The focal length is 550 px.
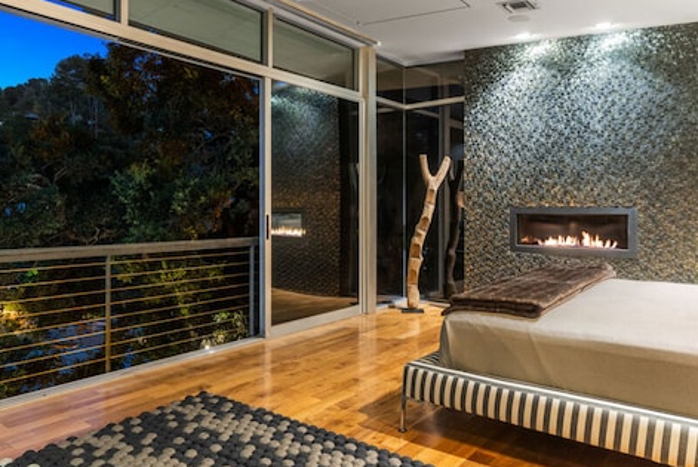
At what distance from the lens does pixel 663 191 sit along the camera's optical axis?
499 cm

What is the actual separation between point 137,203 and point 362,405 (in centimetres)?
427

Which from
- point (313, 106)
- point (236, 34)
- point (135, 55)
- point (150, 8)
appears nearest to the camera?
point (150, 8)

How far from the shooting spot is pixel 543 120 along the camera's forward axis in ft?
17.9

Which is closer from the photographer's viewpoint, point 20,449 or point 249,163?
point 20,449

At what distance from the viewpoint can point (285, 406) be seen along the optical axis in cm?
306

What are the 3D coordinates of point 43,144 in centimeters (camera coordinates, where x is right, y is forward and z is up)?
(-325, 564, 94)

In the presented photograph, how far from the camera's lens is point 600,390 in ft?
7.64

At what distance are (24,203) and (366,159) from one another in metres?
3.54

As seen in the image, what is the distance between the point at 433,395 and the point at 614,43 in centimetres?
406

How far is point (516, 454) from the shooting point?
256 cm

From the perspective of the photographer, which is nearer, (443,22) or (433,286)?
(443,22)

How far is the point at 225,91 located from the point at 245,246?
2.56 meters

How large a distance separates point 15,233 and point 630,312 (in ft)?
17.7

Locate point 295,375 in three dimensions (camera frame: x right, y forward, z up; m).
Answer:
(-0.35, 3.63, -0.93)

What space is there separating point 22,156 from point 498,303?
5047mm

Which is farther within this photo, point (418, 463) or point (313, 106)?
point (313, 106)

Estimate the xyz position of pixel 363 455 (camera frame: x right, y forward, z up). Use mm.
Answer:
(62, 2440, -967)

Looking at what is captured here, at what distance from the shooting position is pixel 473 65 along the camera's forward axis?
5.82 m

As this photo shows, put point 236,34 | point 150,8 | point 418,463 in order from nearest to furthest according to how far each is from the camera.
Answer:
1. point 418,463
2. point 150,8
3. point 236,34

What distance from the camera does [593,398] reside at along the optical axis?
7.65 feet

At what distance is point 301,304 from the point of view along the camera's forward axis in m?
5.11

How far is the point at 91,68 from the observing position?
5.92 meters
